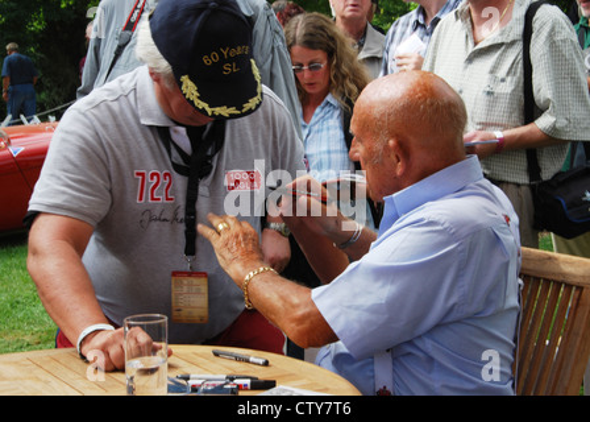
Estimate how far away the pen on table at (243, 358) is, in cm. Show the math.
Endpoints: (211, 351), (269, 363)
True size ≈ 18.3 cm
Size in the image = √((269 - 211)² + (363 - 351)²) = 59 px
Focal length ≈ 720 px
Depth = focal length · true size / size in the image = 720 · 18.3 / 59 = 223.3 cm
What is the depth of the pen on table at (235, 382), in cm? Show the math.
Endpoints: (188, 384), (276, 384)
True size ≈ 24.3 cm
Size in the image = 276 - 188 = 88 px
Depth = focal length · true size / size in the image = 720 · 24.3 / 88 = 198.8 cm
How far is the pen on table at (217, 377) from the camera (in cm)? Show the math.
Endpoints: (175, 376), (257, 377)
True size ≈ 23.2 cm
Size in the image = √((257 - 175)² + (377 - 376)²) = 82 px
Depth = focal length · true size / size in the image = 720 · 23.2 / 82 = 203.7 cm
